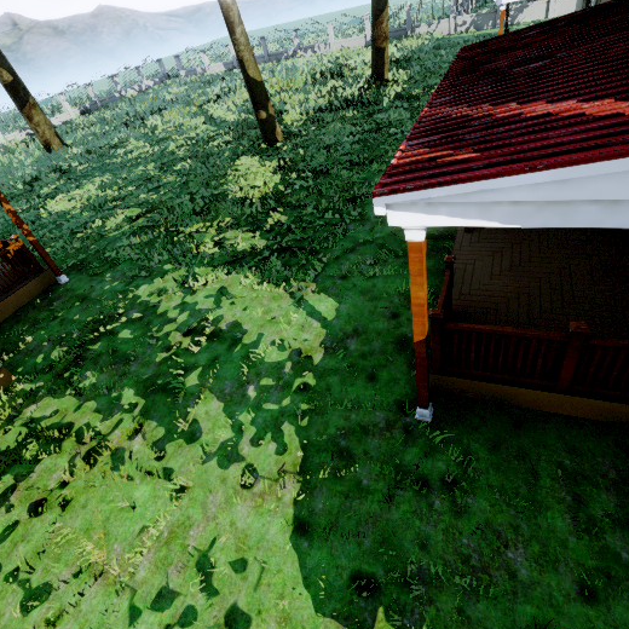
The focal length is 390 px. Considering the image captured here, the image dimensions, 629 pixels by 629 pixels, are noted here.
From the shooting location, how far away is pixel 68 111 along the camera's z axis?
31845mm

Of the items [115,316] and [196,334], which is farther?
[115,316]

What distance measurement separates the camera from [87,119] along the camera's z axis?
30.0 m

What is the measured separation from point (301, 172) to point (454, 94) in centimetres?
848

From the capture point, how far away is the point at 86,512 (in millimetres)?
5120

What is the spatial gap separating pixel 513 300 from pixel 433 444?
2616mm

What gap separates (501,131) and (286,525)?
458 cm

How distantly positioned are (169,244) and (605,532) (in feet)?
34.8

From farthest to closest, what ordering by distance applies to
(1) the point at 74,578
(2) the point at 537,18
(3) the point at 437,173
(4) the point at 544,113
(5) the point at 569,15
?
1. (2) the point at 537,18
2. (5) the point at 569,15
3. (1) the point at 74,578
4. (4) the point at 544,113
5. (3) the point at 437,173

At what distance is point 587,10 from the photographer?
237 inches

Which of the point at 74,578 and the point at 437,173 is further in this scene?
the point at 74,578

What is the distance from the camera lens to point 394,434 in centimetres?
501

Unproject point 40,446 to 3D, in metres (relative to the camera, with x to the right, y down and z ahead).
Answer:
(-4.29, 2.07, 6.16)

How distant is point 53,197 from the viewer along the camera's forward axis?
55.1 feet

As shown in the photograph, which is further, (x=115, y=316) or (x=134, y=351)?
(x=115, y=316)

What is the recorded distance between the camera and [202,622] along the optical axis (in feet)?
12.8

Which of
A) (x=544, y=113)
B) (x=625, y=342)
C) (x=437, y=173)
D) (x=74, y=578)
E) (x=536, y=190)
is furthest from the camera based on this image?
(x=74, y=578)

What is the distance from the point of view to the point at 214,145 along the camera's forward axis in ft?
57.9

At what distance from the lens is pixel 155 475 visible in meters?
5.31

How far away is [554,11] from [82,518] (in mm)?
36873

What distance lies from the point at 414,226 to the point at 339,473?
3145 mm

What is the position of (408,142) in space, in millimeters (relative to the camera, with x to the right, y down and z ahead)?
(943, -1728, 3858)

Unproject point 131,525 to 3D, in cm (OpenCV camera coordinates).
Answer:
(-227, 262, 485)
